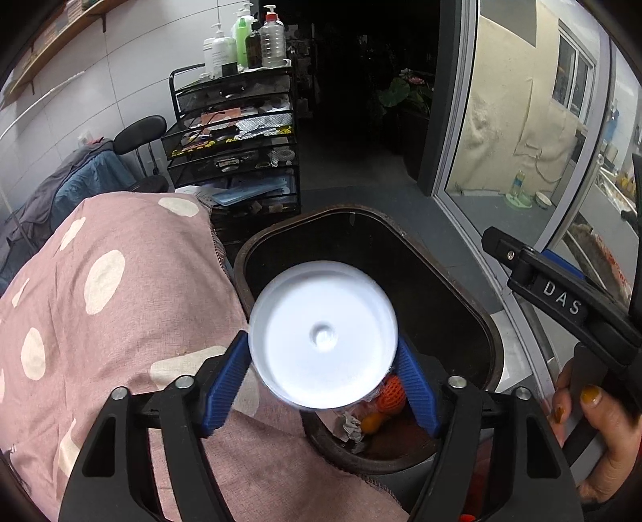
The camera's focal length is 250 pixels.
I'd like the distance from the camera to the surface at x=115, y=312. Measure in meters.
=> Roughly 0.16 m from the viewpoint.
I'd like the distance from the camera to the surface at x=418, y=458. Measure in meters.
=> Roughly 0.14 m from the viewpoint.
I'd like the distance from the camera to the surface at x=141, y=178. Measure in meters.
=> Roughly 0.97 m from the viewpoint.
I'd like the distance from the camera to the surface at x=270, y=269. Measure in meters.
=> Roughly 0.32 m from the viewpoint.
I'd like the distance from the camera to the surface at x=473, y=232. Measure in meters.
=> Roughly 1.18 m from the viewpoint.
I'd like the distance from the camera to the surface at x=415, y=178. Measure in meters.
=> Roughly 1.68 m from the viewpoint.
